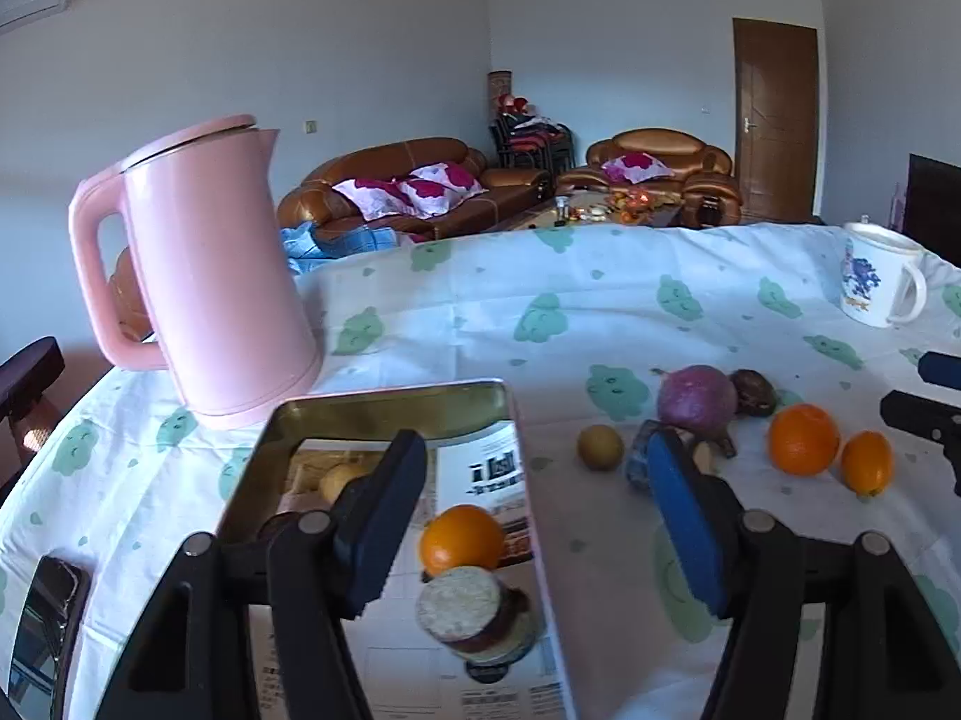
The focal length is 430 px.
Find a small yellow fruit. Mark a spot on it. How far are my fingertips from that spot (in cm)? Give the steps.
Where the fingertips would meet: at (534, 439), depth ≈ 13.1 cm
Small yellow fruit: at (600, 444), depth ≈ 23.3 cm
Forward = object depth - fingertip depth = 23.3 - 13.1 = 10.2 cm
Right of the fingertips ≈ 3.7 cm
Down from the fingertips ≈ 3.1 cm
Straight-line distance = √(forward² + right² + down²) = √(10.2² + 3.7² + 3.1²) = 11.3 cm
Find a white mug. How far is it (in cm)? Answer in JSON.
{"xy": [880, 270], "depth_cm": 33.6}
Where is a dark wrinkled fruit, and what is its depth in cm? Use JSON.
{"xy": [755, 391], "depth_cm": 26.0}
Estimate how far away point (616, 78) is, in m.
3.761
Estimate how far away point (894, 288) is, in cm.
33.4
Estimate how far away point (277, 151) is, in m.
2.191
